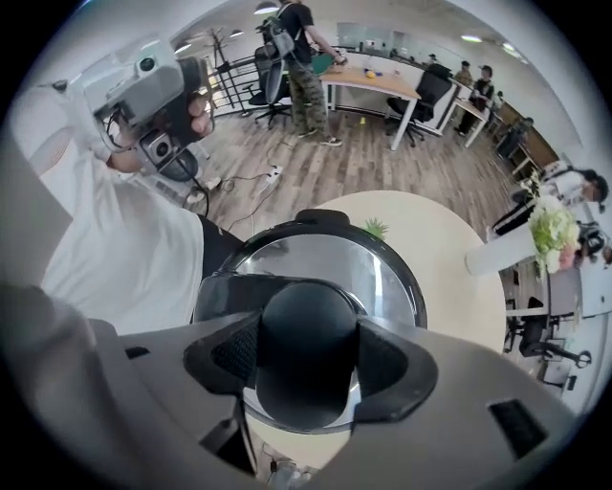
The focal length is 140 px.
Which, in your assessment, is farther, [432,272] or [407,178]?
[407,178]

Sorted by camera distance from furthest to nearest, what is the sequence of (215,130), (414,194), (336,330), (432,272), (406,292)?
(215,130)
(414,194)
(432,272)
(406,292)
(336,330)

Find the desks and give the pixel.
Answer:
(372,80)

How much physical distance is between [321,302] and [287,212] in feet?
4.210

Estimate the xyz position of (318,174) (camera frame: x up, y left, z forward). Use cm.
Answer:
(74.3, -11.1, 144.9)

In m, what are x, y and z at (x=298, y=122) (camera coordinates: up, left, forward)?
(1.549, 0.123, 1.503)

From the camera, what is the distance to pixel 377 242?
14.0cm

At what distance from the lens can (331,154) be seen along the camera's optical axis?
155.5cm

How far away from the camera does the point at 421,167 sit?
1436 mm

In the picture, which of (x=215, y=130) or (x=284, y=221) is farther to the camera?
(x=215, y=130)

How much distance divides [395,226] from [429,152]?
7.621 ft

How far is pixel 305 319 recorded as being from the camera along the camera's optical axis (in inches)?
3.23

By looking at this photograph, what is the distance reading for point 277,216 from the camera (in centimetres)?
130.3

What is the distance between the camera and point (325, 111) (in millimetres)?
1321

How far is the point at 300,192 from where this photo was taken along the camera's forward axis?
4.522ft

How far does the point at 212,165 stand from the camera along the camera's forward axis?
5.486 ft

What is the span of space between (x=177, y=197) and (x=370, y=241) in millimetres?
2355

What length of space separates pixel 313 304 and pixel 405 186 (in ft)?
5.872
